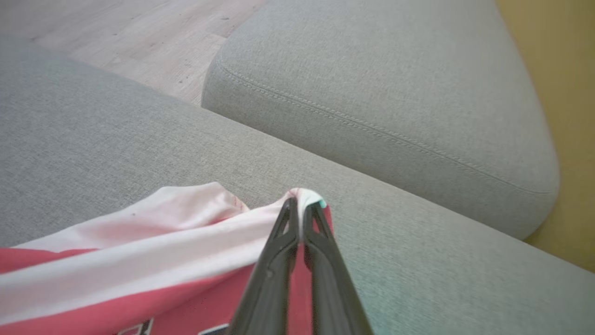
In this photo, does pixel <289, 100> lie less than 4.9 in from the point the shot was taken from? no
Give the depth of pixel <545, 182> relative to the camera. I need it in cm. approx. 29.5 cm
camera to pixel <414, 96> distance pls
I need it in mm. approx. 310 mm
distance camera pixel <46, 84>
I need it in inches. approx. 7.9 in
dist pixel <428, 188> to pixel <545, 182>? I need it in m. approx. 0.156 m
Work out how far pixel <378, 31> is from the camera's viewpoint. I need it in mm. approx. 373 mm
